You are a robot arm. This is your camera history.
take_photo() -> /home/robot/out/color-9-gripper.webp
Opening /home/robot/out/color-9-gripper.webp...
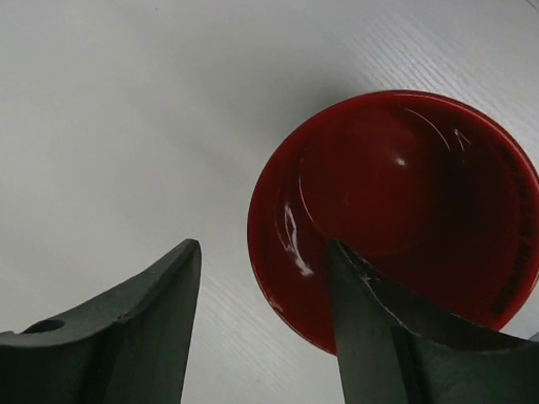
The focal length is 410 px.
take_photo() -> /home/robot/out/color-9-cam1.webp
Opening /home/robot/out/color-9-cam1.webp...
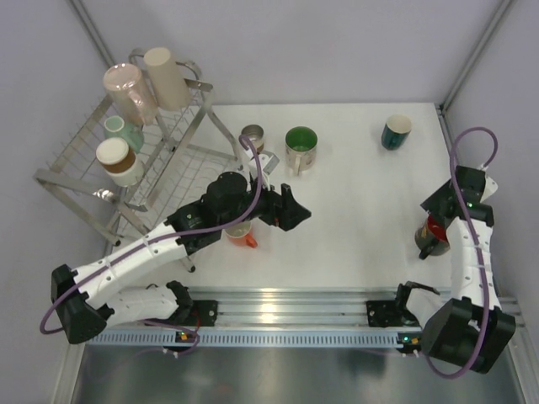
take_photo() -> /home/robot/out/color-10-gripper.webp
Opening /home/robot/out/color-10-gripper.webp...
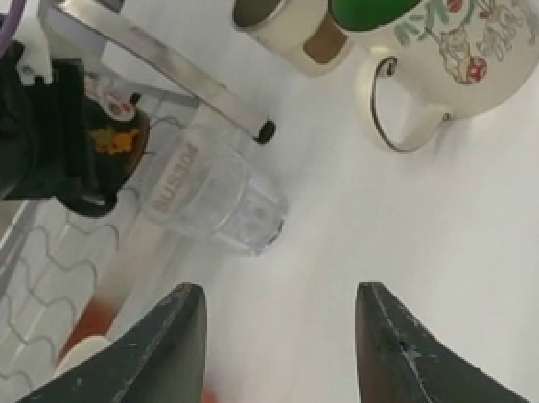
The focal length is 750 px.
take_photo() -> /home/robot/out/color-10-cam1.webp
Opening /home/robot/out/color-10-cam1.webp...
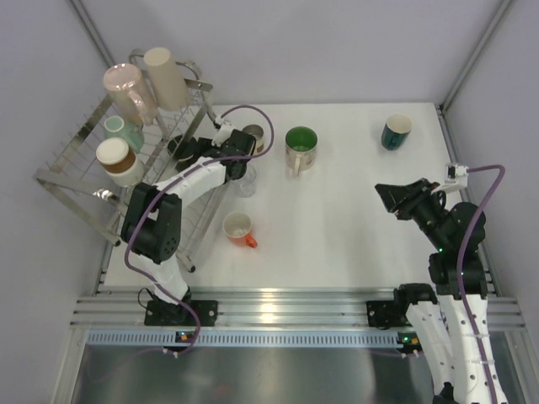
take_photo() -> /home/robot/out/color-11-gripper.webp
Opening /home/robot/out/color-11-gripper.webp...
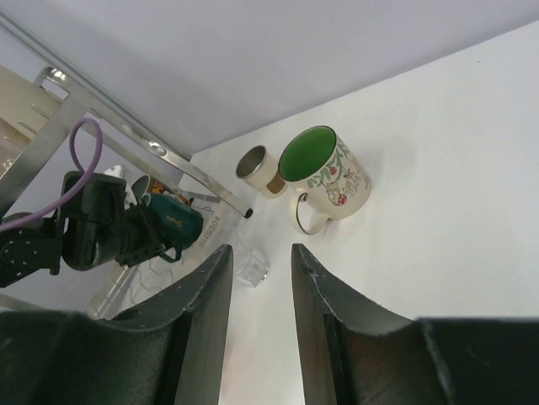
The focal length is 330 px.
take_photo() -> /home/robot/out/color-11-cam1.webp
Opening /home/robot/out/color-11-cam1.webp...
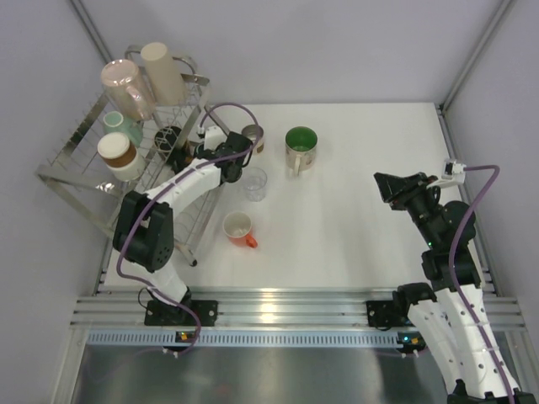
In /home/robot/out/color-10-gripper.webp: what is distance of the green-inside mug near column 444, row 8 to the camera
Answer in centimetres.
43.4 centimeters.
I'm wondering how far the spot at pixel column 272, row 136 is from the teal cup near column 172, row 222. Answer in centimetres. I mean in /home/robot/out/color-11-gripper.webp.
34.1 centimeters.
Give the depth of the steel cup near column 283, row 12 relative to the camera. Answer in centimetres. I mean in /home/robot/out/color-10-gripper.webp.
58.6 centimeters.
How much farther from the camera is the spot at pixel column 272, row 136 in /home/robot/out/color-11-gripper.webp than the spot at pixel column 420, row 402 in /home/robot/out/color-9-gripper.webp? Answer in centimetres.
73.1 centimeters.
